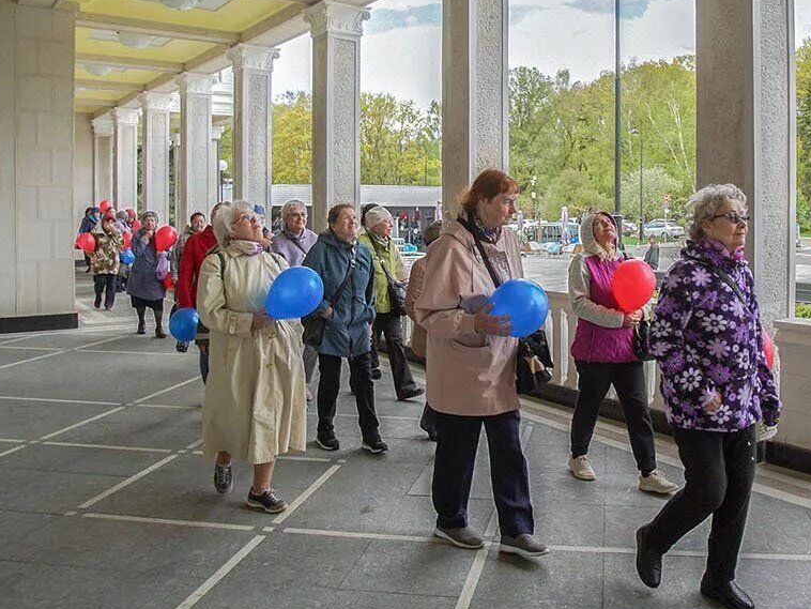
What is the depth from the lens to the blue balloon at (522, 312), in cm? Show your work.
Opposite edges: (489, 310), (549, 309)
Physical size across the line of sight ≈ 25.0 cm
Size in pixels = √((549 - 489)² + (310 - 309)²) = 60 px
Focal length ≈ 950 px
Depth = focal length × physical size / size in pixels = 950 × 25.0 / 60 = 395.8 cm
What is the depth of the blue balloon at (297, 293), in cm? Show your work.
Opposite edges: (266, 294), (323, 294)
Physical size across the line of sight ≈ 28.3 cm
Size in pixels = 323 - 266 = 57 px
Depth = focal length × physical size / size in pixels = 950 × 28.3 / 57 = 471.7 cm
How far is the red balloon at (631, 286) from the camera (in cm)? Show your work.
Opposite edges: (633, 258), (633, 313)
Physical size across the line of sight ≈ 27.8 cm
Size in pixels = 313 - 258 = 55 px
Depth = focal length × physical size / size in pixels = 950 × 27.8 / 55 = 480.2 cm
